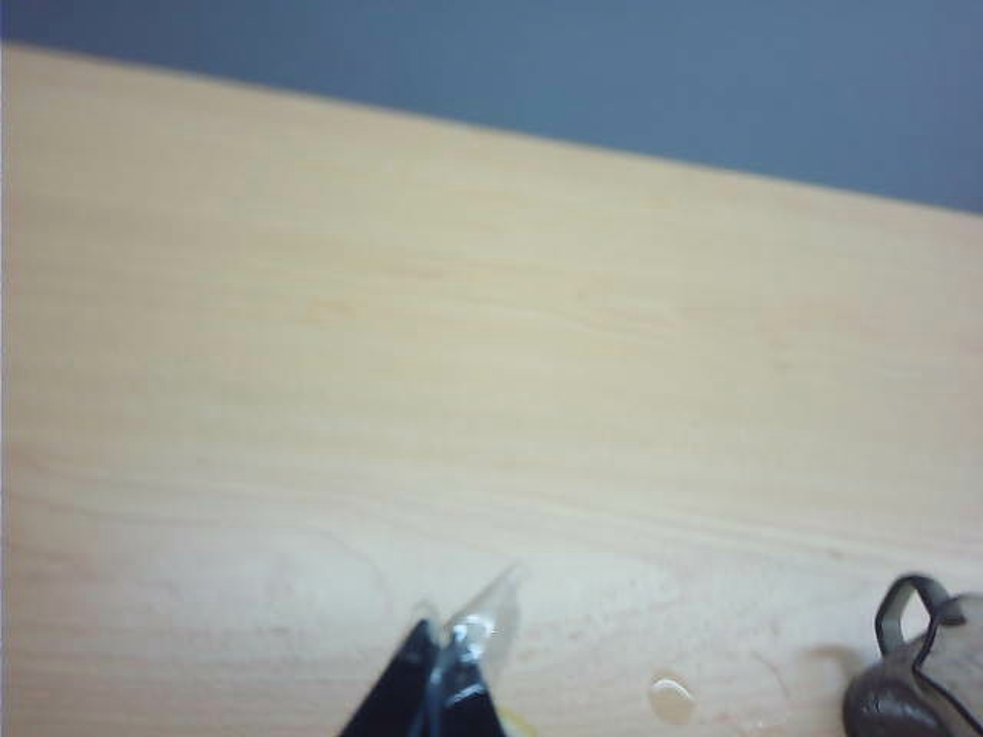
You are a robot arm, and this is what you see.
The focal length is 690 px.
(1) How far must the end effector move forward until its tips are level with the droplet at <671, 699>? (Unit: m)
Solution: Close to 0.104 metres.
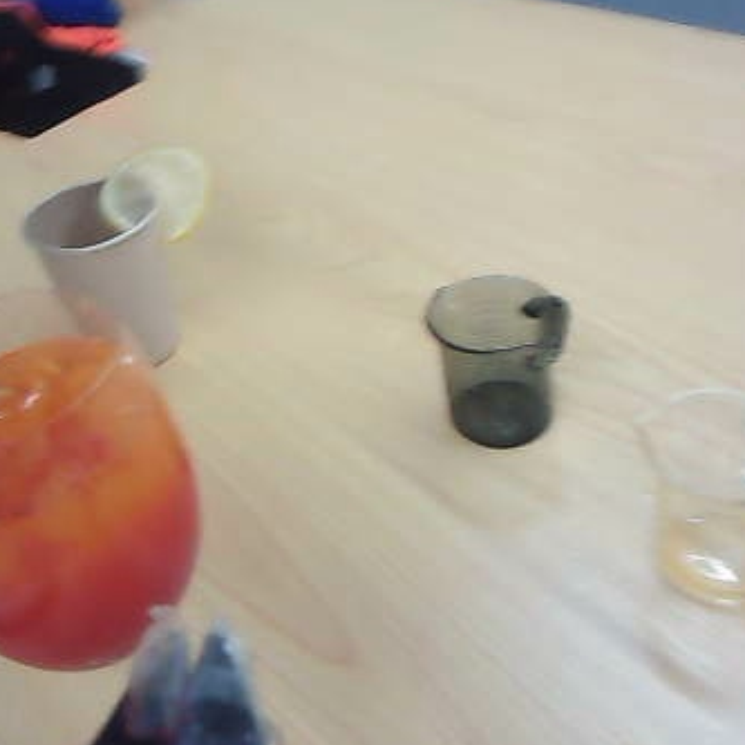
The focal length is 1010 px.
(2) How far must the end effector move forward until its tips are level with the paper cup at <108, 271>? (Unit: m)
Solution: Close to 0.376 metres.
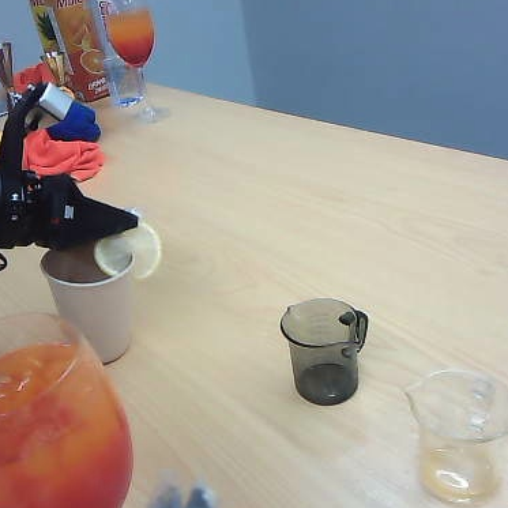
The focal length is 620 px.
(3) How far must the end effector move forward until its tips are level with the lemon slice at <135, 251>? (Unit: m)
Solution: Close to 0.395 metres.
